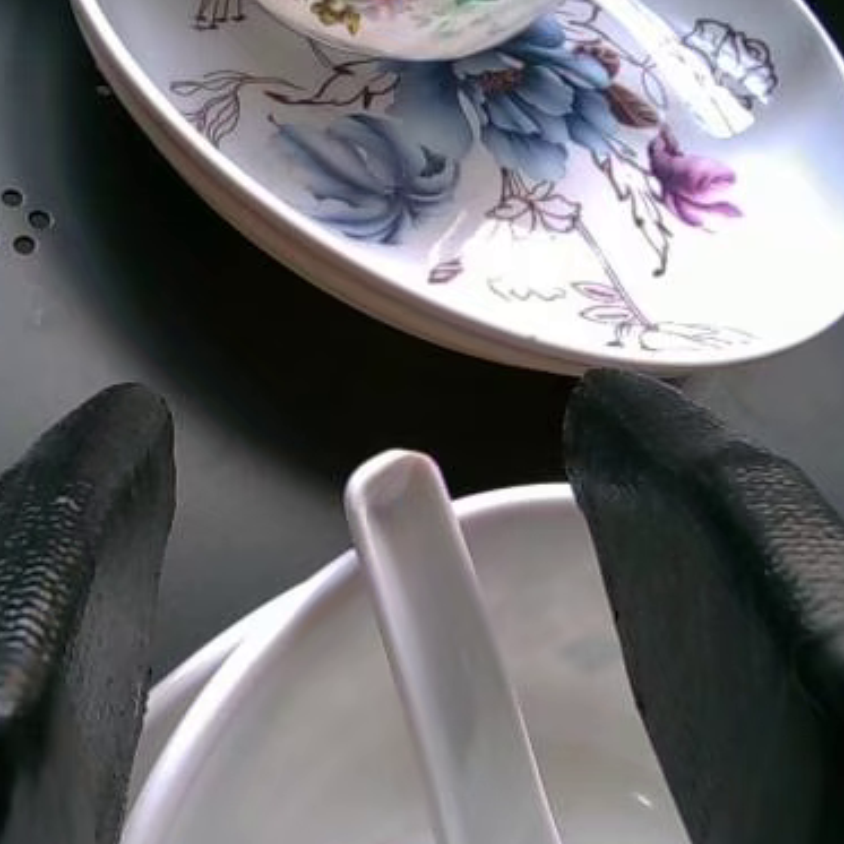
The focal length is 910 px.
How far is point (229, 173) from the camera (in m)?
0.156
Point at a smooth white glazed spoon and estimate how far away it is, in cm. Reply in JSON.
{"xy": [442, 700], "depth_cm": 10.8}
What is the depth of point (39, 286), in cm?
17.6
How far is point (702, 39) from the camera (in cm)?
27.6
